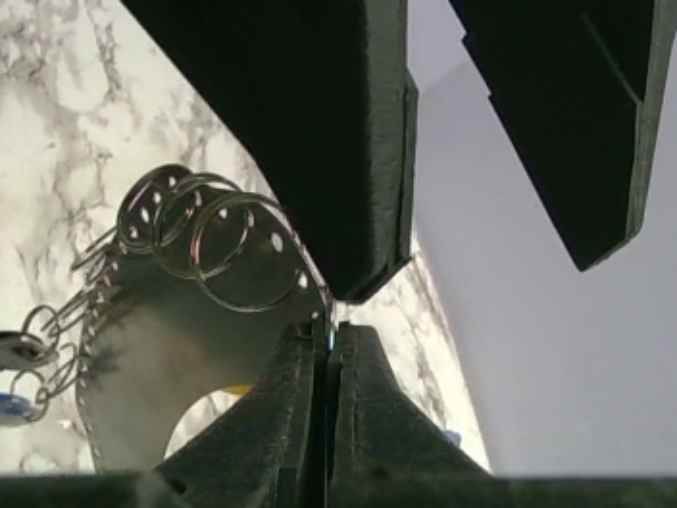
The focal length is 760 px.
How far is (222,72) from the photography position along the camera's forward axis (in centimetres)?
12.2

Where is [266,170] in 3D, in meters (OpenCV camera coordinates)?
(-0.012, -0.013, 0.122)

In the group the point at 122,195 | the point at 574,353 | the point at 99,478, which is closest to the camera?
the point at 99,478

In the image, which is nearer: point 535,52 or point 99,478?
point 99,478

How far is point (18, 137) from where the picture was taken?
556 mm

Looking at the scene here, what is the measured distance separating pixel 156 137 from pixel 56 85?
0.099 metres

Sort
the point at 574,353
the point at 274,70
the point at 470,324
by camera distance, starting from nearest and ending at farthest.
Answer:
1. the point at 274,70
2. the point at 574,353
3. the point at 470,324

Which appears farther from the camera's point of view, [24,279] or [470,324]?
[470,324]

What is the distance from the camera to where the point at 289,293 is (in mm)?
152

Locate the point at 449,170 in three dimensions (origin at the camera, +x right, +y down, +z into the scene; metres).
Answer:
(0.152, -0.115, 1.028)

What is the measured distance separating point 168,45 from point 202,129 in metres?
0.632

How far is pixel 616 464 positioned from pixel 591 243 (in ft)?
2.289

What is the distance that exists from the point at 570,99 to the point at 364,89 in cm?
6.7

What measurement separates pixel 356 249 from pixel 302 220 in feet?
0.037

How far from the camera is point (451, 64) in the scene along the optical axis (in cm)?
106.1

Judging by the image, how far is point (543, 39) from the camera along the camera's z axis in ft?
0.517

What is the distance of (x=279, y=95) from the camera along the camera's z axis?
0.116 m

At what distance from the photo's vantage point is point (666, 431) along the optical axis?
2.450 feet

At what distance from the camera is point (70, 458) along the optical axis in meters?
0.463

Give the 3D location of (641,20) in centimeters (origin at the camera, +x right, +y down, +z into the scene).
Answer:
(5.7, -4.4, 13.9)

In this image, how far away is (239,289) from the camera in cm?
16.0

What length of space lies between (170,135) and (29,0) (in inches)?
6.30

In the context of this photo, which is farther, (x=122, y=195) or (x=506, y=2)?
(x=122, y=195)
